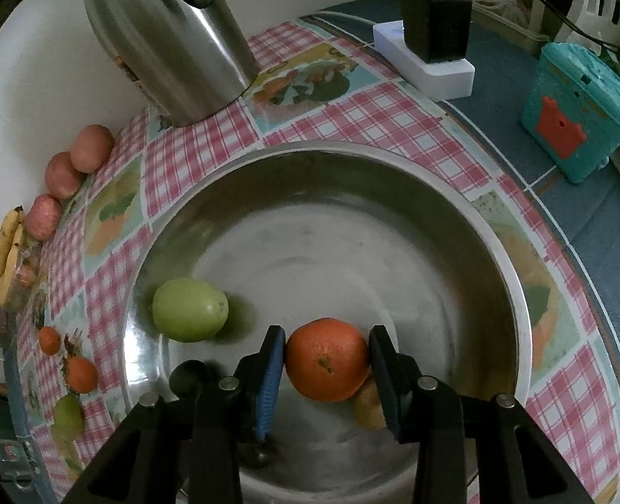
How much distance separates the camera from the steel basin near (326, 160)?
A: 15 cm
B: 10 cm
A
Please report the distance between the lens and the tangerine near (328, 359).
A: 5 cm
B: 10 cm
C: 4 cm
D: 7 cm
B
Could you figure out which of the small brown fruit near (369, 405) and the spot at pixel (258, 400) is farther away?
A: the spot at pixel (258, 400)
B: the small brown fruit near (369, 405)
B
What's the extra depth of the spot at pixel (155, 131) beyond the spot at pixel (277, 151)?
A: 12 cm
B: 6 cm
A
